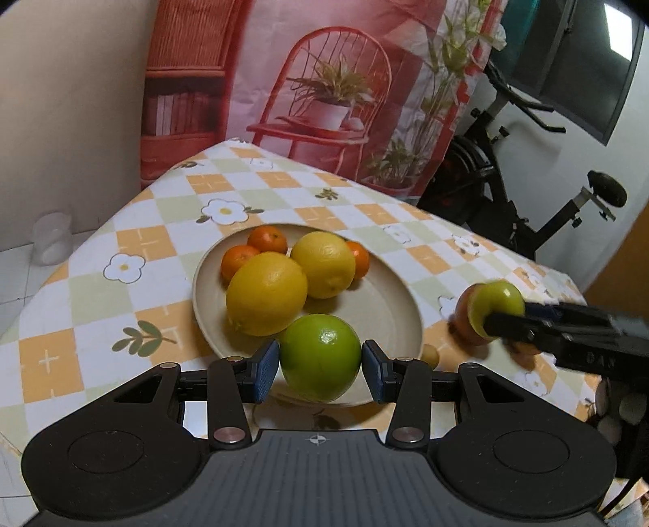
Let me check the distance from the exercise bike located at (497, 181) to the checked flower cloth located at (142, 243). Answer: 142.1 cm
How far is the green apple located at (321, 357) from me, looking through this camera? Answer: 13.5 cm
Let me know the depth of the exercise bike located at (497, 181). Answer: 118.8 cm
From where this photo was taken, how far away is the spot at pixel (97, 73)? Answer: 56.2 cm
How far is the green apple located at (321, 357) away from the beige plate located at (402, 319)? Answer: 15.9 cm
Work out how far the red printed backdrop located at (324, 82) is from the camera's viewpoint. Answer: 73.9 cm
